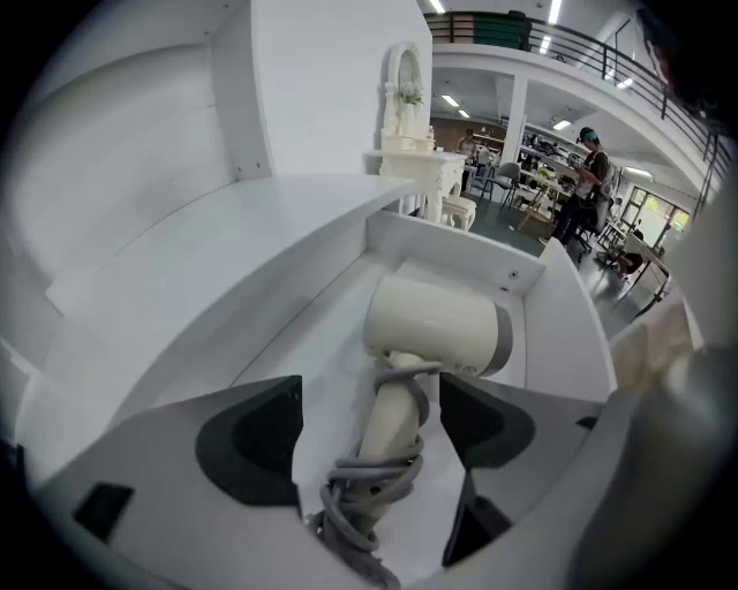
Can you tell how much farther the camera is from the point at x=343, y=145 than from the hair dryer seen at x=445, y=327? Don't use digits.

sixty-two centimetres

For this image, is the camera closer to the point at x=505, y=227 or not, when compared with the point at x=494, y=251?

no

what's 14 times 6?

84

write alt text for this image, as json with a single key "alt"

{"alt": "fisheye view from a gripper reaching into an open white drawer that holds a hair dryer with its cord wrapped around the handle"}

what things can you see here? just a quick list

hair dryer, drawer, gripper jaws, white vanity table with mirror, stool, chairs, people, railing, ceiling lights

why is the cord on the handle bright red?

it isn't, the cord is grey

